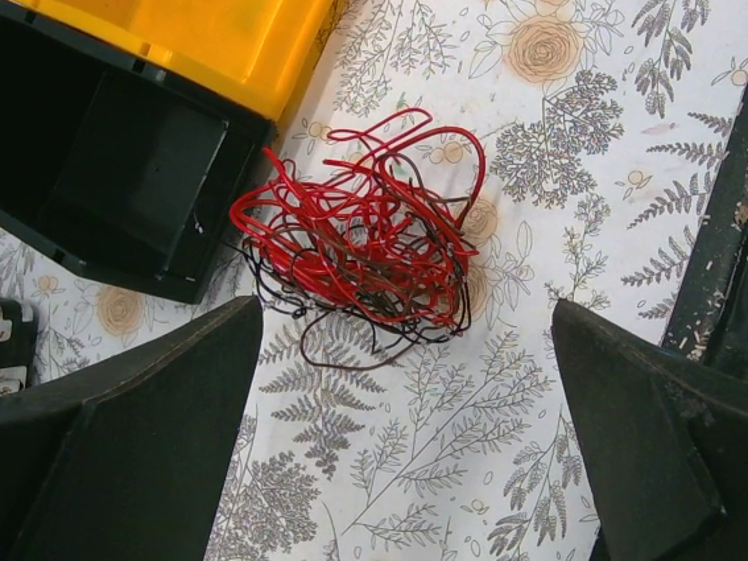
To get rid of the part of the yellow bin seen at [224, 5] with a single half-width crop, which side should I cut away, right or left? Left.
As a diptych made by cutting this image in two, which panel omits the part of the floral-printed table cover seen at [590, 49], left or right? Left.
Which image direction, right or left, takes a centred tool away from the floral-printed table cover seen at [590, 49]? Left.
